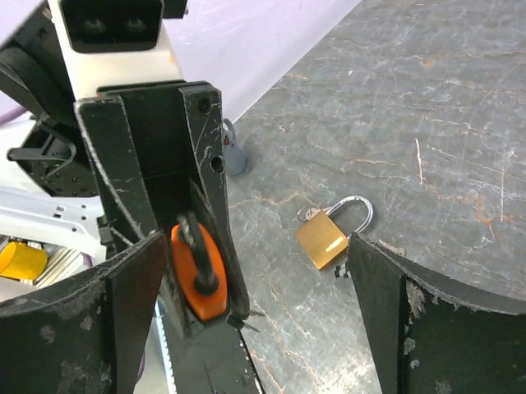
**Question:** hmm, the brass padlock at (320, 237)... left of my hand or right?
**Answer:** Right.

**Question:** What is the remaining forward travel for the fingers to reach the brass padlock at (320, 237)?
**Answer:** 5.5 inches.

